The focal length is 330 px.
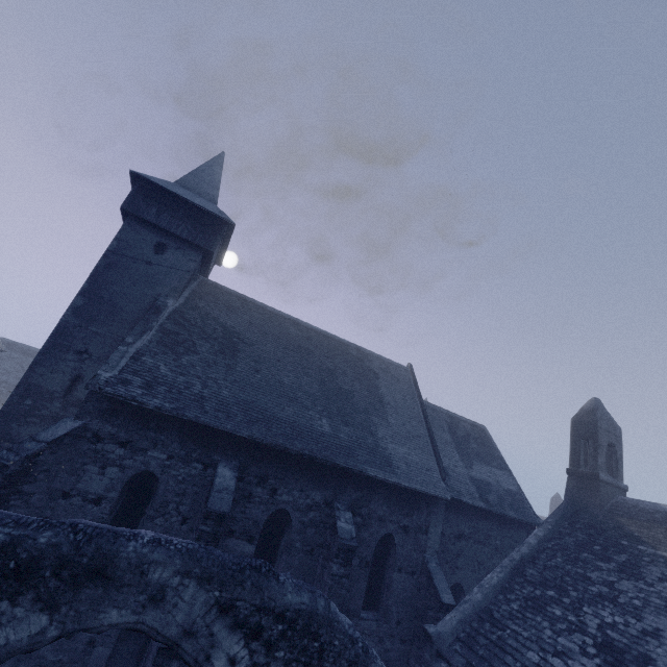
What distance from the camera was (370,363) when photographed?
1792 centimetres

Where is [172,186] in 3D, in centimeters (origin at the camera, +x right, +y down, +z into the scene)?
(-710, -650, 1470)

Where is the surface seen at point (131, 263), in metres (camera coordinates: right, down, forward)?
(-7.94, -2.77, 13.13)

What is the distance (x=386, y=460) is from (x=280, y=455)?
442cm

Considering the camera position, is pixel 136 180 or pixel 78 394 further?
pixel 136 180

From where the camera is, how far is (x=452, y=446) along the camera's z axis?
1708cm

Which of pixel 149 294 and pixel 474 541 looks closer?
pixel 149 294

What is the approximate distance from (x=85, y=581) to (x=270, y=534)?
6418 mm

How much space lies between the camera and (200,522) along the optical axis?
30.1 feet

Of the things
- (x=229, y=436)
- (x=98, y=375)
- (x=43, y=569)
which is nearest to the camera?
(x=43, y=569)

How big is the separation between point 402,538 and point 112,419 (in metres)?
10.9

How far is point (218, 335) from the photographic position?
1355 centimetres

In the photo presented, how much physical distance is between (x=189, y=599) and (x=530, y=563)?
12.0 m

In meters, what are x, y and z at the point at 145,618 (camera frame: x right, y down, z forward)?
(-3.22, 4.88, 5.71)

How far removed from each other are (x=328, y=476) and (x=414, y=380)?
856 cm

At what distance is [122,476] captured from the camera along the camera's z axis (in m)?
9.47

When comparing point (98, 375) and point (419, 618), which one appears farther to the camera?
point (419, 618)

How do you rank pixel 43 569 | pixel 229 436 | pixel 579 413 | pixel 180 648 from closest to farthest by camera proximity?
pixel 43 569 < pixel 180 648 < pixel 229 436 < pixel 579 413

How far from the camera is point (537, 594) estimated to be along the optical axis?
10789mm

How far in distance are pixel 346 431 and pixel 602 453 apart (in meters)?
10.8

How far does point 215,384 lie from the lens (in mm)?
11695

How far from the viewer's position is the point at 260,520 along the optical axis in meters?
10.7

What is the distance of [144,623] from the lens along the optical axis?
18.6ft
